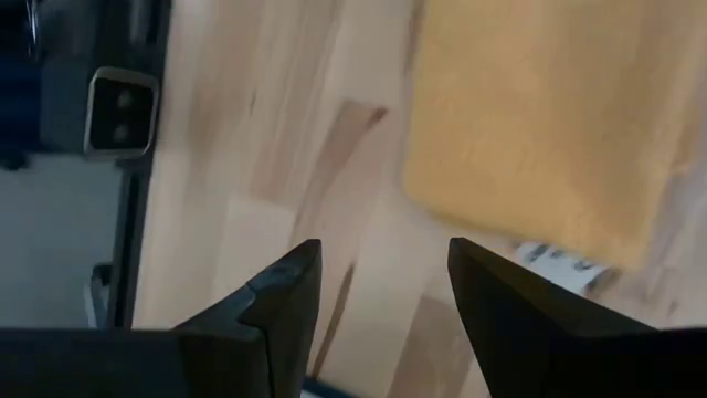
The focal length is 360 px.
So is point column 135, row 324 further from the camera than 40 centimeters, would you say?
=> No
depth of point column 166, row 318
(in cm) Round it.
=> 25 centimeters
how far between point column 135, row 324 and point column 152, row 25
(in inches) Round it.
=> 8 inches
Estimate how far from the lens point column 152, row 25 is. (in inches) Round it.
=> 8 inches
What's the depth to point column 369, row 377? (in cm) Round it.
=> 24 centimeters
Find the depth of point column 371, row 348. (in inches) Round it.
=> 9 inches
